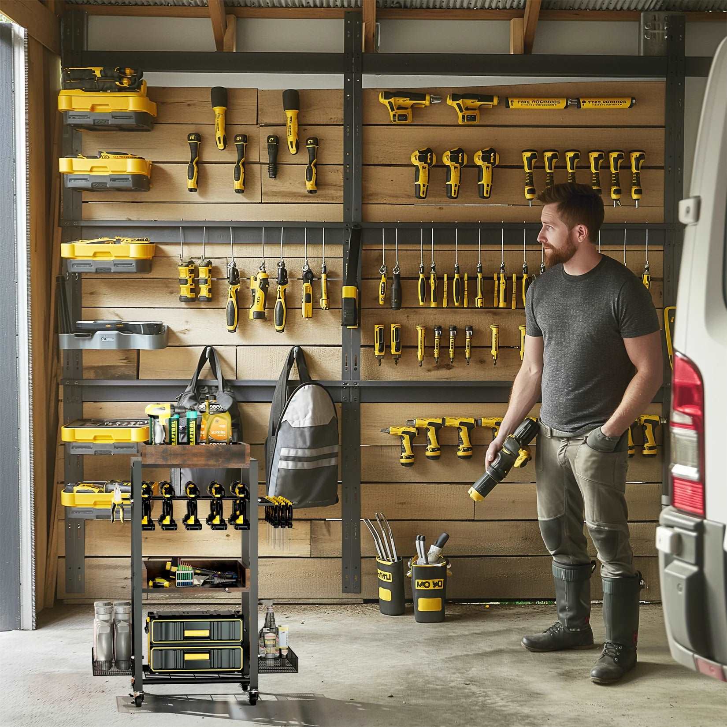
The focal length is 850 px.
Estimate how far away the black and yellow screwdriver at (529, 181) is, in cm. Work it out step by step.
Edge pixels: (529, 149), (529, 206)
True size across the view ~ 29.2 cm
Size in the image = 206 - 149 = 57 px
Depth = focal length * true size / size in the image = 850 * 29.2 / 57 = 435.4 cm
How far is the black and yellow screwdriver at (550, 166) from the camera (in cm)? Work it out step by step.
Edge pixels: (548, 150), (551, 186)
True size across the view ~ 18.5 cm
Size in the image = sqrt((551 - 548)**2 + (186 - 150)**2) = 36 px
Depth = focal length * true size / size in the image = 850 * 18.5 / 36 = 436.8 cm
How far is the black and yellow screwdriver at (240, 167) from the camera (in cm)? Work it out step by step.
Edge pixels: (241, 134), (239, 193)
True size across the view ~ 30.8 cm
Size in the image = sqrt((241 - 239)**2 + (193 - 134)**2) = 59 px
Depth = focal length * true size / size in the image = 850 * 30.8 / 59 = 443.7 cm
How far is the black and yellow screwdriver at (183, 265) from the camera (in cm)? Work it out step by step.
Edge pixels: (183, 228), (185, 302)
True size across the view ~ 38.4 cm
Size in the image = sqrt((185 - 183)**2 + (302 - 228)**2) = 74 px
Depth = focal length * true size / size in the image = 850 * 38.4 / 74 = 441.1 cm
